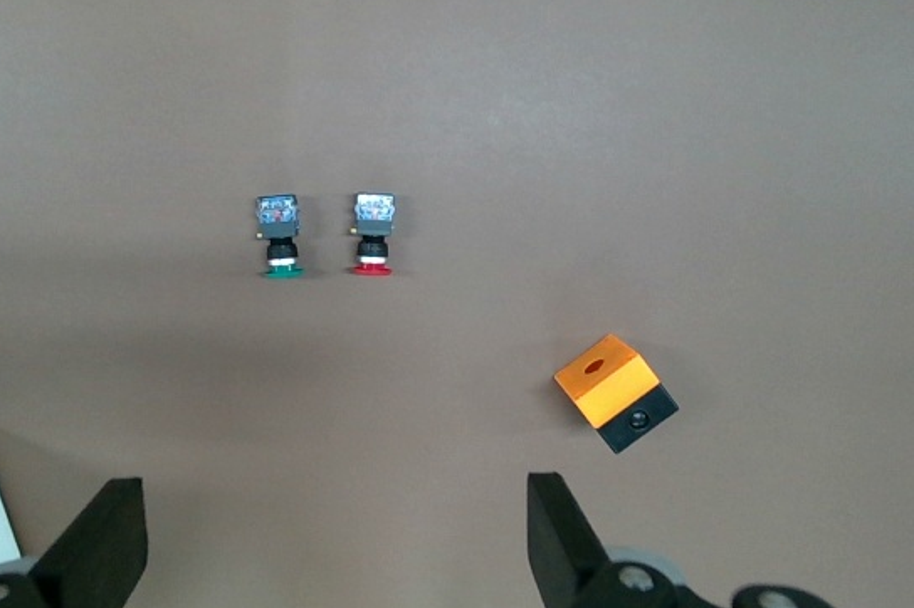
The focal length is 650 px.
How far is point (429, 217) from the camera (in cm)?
63.3
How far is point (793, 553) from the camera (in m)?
0.680
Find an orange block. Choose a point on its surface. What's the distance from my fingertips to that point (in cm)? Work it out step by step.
Where the fingertips would meet: at (337, 486), depth ≈ 16.4 cm
Orange block: at (609, 377), depth ≈ 57.8 cm
Ahead = object depth - fingertip depth = 57.8 - 16.4 = 41.4 cm
Right of the fingertips ≈ 21.5 cm
Down from the fingertips ≈ 5.4 cm
Distance = √(ahead² + right² + down²) = √(41.4² + 21.5² + 5.4²) = 47.0 cm
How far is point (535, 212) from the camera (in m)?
0.632
